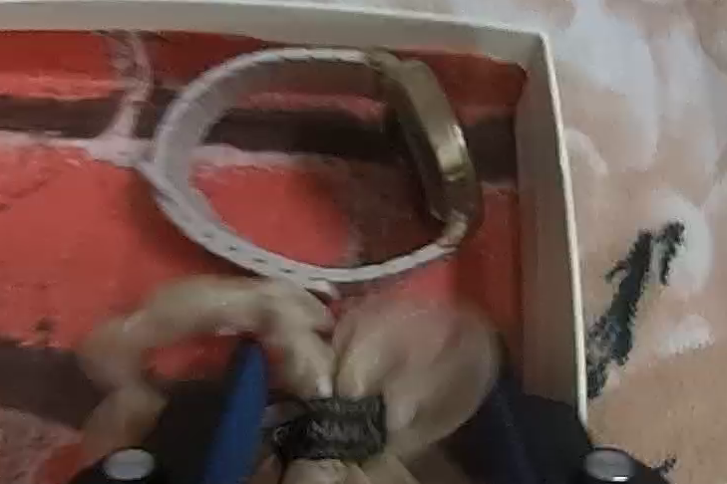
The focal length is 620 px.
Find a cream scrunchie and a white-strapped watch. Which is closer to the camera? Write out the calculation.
Cream scrunchie: at (433, 360), depth ≈ 11.4 cm
White-strapped watch: at (322, 72), depth ≈ 15.6 cm
Compare the depths: 11.4 < 15.6
Closer to the camera: cream scrunchie
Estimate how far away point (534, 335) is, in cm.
13.3
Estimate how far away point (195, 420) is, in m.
0.085
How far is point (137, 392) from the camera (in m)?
0.119
